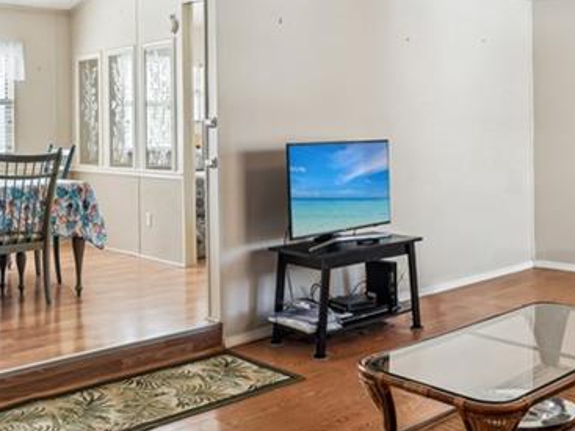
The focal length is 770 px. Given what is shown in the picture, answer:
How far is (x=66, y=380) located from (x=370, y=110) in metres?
2.55

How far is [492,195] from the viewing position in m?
6.12

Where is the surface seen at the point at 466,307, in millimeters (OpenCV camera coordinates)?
(1181, 599, 5176)

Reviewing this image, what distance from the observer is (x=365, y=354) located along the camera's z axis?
13.6 feet

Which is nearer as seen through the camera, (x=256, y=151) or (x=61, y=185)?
(x=256, y=151)

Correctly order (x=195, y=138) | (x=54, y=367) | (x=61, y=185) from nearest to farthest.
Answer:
(x=54, y=367) < (x=61, y=185) < (x=195, y=138)

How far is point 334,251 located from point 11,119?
435 centimetres

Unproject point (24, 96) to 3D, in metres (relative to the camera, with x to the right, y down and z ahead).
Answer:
(-2.61, -1.19, 7.43)

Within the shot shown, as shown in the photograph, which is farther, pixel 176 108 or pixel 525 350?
pixel 176 108

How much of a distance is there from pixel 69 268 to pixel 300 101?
10.0 ft

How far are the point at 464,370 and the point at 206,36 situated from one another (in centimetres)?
230

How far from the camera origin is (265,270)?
177 inches

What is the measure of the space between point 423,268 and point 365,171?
115cm

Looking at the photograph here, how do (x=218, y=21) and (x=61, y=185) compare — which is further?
(x=61, y=185)

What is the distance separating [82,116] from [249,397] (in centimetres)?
501

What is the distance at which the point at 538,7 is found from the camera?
252 inches

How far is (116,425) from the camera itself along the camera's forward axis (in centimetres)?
324

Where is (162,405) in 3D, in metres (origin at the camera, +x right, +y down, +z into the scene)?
(-0.56, 0.83, 3.47)

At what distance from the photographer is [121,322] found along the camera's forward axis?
4648 mm

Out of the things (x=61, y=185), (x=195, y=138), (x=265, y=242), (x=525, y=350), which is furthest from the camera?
(x=195, y=138)

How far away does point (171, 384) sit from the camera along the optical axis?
3.72 meters

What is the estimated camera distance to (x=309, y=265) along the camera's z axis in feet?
13.8

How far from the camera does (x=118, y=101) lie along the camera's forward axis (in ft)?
23.9
